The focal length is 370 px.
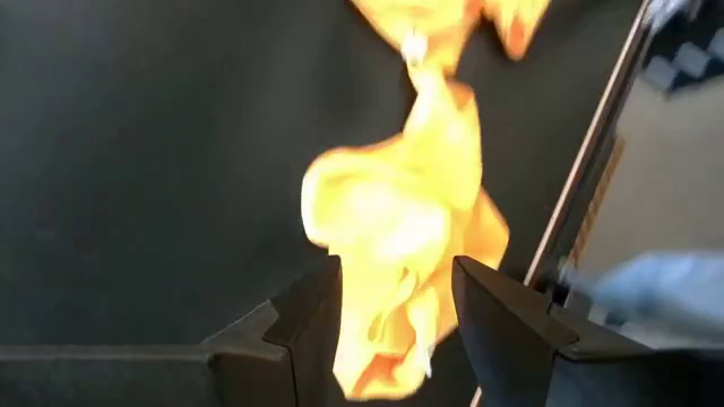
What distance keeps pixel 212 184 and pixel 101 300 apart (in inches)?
4.90

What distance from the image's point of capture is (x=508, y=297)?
0.08 m

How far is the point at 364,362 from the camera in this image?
278mm

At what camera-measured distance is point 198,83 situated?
0.987ft

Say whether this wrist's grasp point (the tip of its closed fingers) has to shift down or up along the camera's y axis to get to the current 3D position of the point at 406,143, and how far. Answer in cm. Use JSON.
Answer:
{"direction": "up", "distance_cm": 7.4}

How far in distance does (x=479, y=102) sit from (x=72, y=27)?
1.130 ft

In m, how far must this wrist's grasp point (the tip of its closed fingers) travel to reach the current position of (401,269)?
0.18

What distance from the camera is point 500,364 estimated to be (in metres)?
0.08

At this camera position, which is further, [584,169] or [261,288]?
[584,169]

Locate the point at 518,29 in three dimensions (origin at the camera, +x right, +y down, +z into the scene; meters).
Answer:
(0.140, -0.162, 0.332)

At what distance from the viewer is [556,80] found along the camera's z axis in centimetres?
35.9

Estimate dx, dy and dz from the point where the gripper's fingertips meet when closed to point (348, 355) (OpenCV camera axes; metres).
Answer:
(-0.023, 0.095, 0.172)

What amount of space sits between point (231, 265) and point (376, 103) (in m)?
0.19

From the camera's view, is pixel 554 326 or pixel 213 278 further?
pixel 213 278

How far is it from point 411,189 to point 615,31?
283 mm

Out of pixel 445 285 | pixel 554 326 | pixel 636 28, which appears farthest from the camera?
pixel 636 28

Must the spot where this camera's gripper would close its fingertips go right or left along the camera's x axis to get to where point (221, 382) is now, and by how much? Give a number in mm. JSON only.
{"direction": "left", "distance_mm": 24}

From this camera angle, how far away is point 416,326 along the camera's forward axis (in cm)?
26.5

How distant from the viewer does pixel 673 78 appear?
56.1cm

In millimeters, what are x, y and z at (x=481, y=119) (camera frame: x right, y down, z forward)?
(109, -83, 344)

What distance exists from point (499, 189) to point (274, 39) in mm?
243

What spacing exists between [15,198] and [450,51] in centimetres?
37.4

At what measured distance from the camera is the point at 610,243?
137.4 cm

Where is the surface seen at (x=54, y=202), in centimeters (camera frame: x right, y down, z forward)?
(-24.1, -0.3, 28.2)

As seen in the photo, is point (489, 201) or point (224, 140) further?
point (489, 201)

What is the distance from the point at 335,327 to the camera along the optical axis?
9.2cm

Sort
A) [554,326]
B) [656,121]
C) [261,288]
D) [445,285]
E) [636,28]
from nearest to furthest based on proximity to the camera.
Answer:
[554,326], [445,285], [261,288], [636,28], [656,121]
